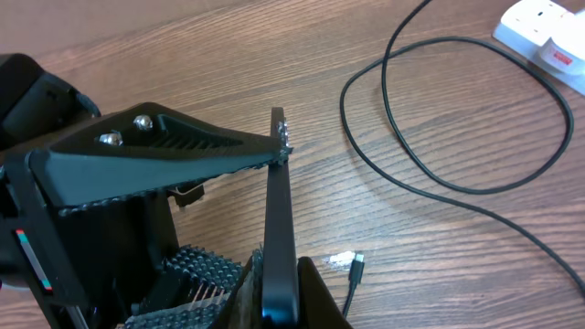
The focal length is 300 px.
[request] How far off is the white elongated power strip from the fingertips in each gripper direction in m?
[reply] right 0.259; up 0.070; forward 0.288
